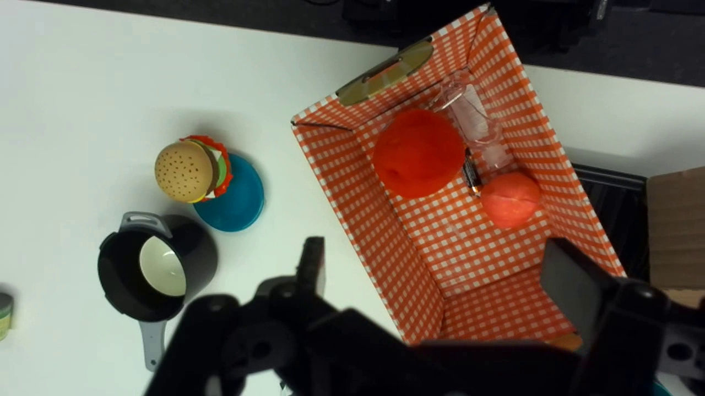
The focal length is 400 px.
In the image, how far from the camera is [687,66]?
1.021 m

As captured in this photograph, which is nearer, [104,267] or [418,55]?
[418,55]

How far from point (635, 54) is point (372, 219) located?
3.411 ft

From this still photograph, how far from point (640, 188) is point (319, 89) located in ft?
1.114

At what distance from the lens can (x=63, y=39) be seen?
503mm

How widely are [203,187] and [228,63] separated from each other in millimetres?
148

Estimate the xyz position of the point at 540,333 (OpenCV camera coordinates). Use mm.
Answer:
(155, 112, 338)

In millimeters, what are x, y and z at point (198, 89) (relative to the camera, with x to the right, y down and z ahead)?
(-187, -132, 482)

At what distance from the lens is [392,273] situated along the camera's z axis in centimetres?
37.5

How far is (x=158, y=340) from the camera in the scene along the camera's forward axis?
48.5 cm

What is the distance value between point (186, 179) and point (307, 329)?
38.4 cm

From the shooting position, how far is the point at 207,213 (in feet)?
1.665

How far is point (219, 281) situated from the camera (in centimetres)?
53.6

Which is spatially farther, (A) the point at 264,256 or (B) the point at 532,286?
(A) the point at 264,256

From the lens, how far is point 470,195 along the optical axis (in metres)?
0.409

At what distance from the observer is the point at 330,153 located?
369 mm

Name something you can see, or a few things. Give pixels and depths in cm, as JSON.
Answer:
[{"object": "brown box", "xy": [676, 225], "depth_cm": 35.2}]

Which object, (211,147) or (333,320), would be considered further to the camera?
(211,147)
